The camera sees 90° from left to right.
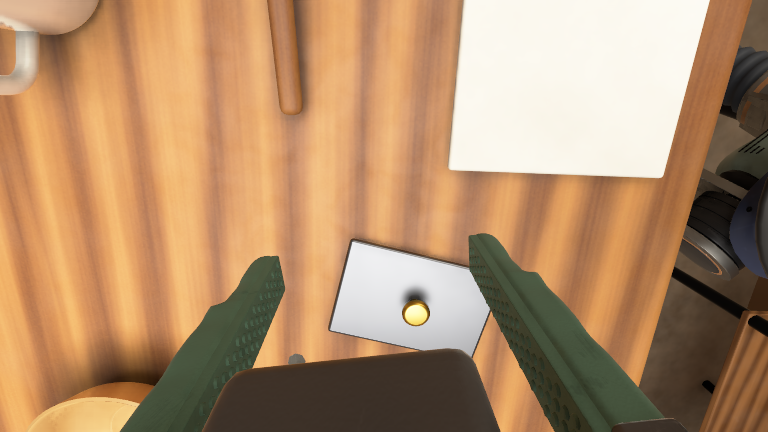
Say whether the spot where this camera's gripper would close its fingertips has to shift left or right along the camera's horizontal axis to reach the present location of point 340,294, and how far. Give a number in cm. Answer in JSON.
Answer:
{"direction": "left", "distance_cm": 3.1}

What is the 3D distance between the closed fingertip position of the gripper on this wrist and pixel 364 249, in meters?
0.133

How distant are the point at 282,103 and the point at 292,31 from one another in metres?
0.045

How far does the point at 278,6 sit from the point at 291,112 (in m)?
0.064

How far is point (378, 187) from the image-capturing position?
29.1cm

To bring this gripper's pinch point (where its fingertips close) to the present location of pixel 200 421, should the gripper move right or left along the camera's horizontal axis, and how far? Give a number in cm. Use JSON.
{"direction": "left", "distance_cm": 3.8}

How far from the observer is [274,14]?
0.238 metres

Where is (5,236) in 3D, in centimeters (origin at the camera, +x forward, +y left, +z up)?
(29.9, 29.3, -1.6)

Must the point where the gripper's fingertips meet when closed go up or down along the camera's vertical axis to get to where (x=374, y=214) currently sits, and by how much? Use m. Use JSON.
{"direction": "up", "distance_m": 0.021}

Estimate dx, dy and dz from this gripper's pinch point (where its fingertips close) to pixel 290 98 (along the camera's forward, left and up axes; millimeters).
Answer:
(91, 59, 99)

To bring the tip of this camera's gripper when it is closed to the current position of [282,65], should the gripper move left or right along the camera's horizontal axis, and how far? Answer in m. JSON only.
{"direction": "left", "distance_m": 0.062}

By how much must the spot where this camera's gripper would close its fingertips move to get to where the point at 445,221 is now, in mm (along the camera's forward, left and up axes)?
(133, -52, 16)

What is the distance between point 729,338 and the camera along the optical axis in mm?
1592

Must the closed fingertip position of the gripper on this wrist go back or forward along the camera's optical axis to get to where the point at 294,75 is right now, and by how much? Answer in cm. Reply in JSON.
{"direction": "forward", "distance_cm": 8.6}

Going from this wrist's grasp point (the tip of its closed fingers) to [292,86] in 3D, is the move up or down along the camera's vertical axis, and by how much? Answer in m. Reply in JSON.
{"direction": "up", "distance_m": 0.106}

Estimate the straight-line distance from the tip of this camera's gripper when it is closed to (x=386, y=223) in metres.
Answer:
0.134

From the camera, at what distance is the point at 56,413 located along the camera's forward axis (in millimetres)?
307

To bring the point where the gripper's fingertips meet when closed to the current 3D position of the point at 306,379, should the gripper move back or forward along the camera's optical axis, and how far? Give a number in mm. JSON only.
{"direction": "back", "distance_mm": 122}

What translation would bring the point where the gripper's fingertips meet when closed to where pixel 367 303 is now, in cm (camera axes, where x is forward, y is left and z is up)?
(14.7, 1.0, -5.1)
